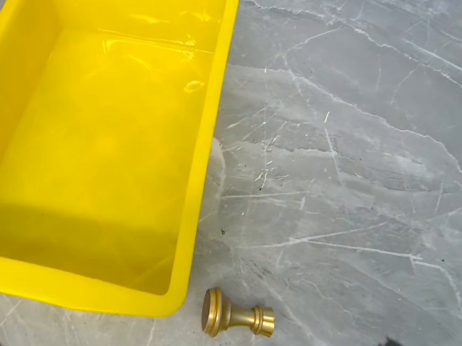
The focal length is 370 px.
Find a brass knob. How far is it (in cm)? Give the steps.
Pixel: (223, 315)
Edge pixels: (202, 312), (273, 312)
Apparent span = 273 - 202 = 71 px
True span: about 4.8 cm
Distance from the camera = focal length * true span / apparent span = 370 * 4.8 / 71 = 25.0 cm
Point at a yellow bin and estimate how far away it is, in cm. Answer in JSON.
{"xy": [44, 203], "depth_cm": 29.1}
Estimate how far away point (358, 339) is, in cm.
25.1
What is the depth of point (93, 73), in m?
0.344
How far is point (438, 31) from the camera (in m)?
0.374
